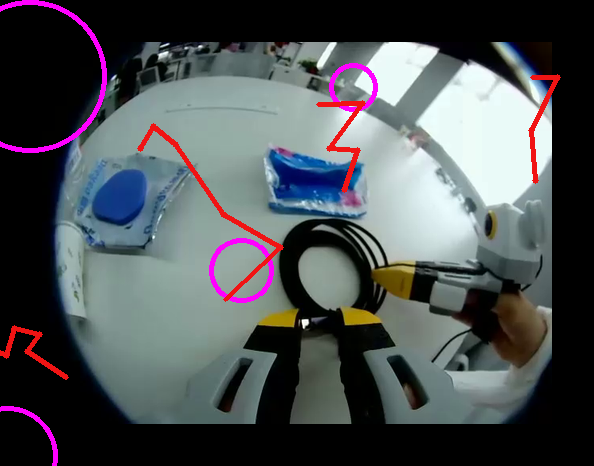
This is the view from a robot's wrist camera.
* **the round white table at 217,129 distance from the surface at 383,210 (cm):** 31.5
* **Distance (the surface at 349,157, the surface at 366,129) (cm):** 34.4
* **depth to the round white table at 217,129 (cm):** 21.0
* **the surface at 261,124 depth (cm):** 25.9
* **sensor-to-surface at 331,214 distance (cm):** 19.9
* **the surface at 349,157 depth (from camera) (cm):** 31.0
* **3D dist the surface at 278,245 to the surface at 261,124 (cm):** 25.3
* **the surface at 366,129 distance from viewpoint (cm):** 51.9
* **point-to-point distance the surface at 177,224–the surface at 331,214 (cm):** 17.0
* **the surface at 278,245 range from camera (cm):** 15.5
